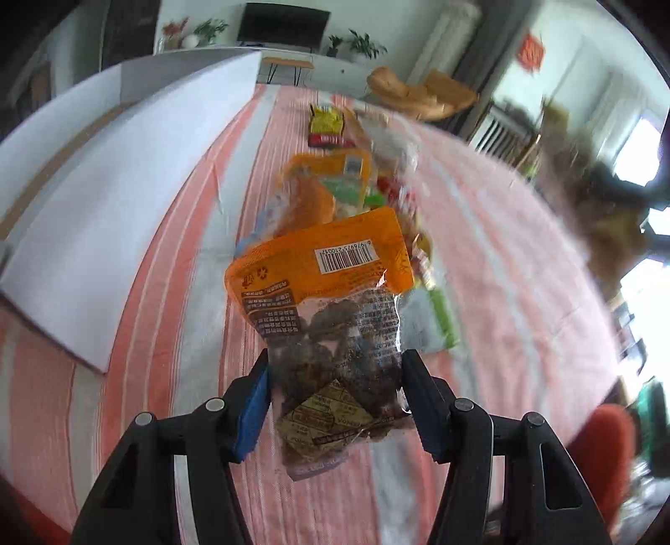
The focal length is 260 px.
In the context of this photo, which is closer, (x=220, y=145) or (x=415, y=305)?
(x=415, y=305)

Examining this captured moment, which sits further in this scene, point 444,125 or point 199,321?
point 444,125

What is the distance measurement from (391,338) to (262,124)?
359mm

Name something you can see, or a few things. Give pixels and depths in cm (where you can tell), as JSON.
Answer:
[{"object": "striped cloth", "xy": [503, 273], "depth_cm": 27.9}, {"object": "white box", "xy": [126, 168]}]

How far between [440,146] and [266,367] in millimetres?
580

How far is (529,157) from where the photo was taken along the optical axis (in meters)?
1.440

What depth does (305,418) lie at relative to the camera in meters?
0.090

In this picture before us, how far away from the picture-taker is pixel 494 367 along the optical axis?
0.194 metres

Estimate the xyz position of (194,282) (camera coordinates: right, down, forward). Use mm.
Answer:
(-99, -4, 158)

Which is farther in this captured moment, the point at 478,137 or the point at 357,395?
the point at 478,137

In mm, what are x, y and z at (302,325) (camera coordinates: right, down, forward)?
(-14, 15, 101)

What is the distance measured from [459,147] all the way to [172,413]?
28.77 inches

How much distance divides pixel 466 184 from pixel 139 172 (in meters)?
0.472

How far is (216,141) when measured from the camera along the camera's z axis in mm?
257

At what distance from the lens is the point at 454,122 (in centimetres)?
201.7

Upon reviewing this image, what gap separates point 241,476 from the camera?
105 mm

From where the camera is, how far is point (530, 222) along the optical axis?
434 millimetres

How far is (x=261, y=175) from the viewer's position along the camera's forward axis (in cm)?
24.0
